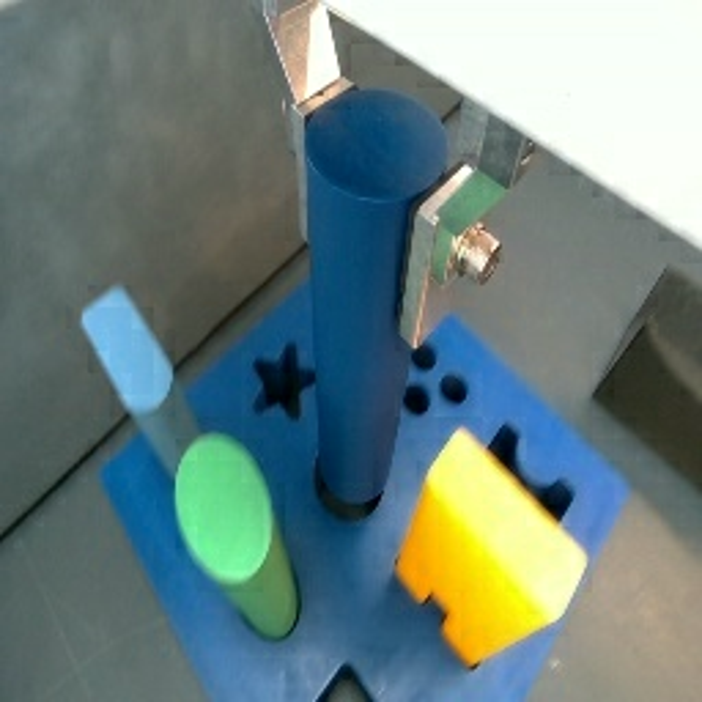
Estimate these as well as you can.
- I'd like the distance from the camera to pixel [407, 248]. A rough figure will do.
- Pixel [407, 248] sits about 5 inches away.
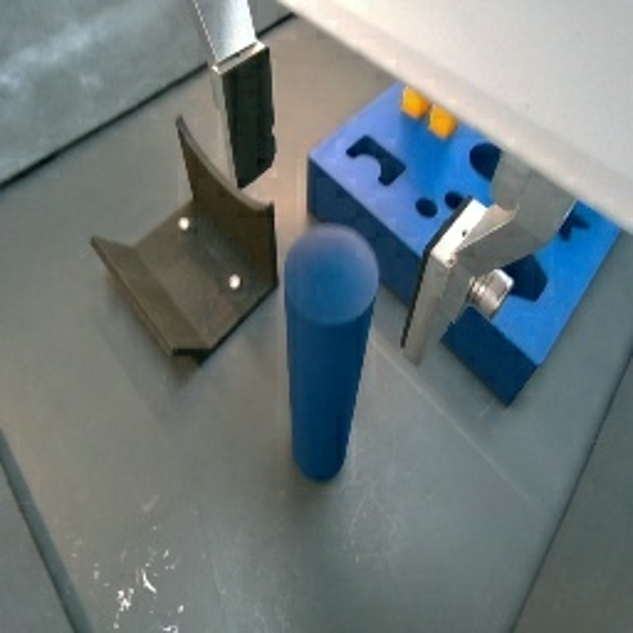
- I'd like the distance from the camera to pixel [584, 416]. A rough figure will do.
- Pixel [584, 416] sits about 12 inches away.
